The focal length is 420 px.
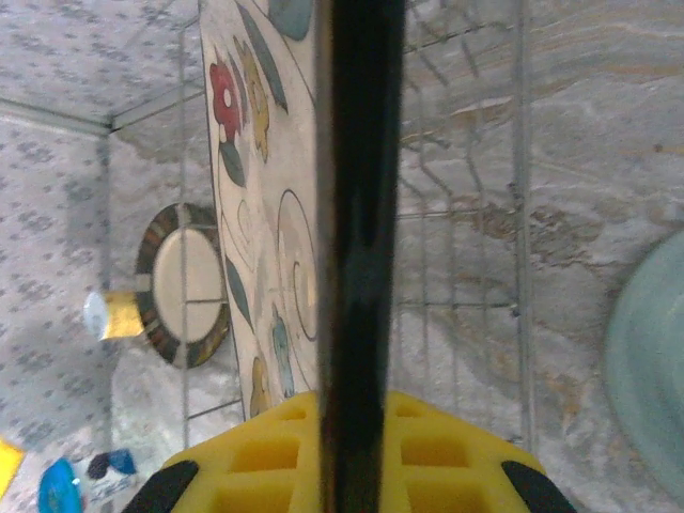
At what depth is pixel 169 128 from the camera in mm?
627

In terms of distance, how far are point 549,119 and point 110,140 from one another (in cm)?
71.3

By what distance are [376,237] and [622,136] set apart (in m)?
0.330

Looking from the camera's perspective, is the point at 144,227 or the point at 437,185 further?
the point at 144,227

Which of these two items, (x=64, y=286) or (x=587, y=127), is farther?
(x=64, y=286)

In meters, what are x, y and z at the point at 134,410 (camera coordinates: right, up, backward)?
(-0.345, -0.254, -0.682)

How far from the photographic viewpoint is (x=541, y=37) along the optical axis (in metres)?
0.328

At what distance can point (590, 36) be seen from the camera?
309 mm

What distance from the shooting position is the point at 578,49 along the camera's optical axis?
0.313 meters

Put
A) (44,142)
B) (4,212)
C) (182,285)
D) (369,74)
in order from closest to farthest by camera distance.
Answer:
1. (369,74)
2. (182,285)
3. (4,212)
4. (44,142)

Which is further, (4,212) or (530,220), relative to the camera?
(4,212)

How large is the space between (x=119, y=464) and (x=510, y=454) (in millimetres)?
773

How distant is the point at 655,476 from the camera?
0.268 meters

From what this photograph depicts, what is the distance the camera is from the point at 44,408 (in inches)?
27.27

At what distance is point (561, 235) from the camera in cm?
31.9

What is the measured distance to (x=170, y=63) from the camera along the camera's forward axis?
567 mm

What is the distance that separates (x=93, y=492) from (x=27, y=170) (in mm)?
523

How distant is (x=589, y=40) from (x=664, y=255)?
6.64 inches

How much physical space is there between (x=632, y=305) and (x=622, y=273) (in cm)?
2.9

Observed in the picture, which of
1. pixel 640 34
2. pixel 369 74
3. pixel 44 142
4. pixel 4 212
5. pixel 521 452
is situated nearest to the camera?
pixel 369 74

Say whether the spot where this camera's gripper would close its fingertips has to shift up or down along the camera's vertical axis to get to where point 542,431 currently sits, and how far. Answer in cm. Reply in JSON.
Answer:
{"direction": "down", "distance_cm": 10.2}

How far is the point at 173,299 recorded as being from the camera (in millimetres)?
603

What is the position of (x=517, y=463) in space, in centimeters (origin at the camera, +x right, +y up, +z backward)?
(2.6, -3.1, -6.2)

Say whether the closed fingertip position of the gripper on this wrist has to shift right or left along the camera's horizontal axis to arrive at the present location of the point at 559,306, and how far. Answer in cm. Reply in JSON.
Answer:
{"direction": "right", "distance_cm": 16.5}

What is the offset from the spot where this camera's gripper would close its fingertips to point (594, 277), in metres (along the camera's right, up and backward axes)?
(0.185, 0.020, -0.213)

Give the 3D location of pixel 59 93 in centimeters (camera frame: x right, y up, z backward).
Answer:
(-45.0, 25.9, -65.4)

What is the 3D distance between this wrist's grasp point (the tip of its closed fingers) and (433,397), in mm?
311
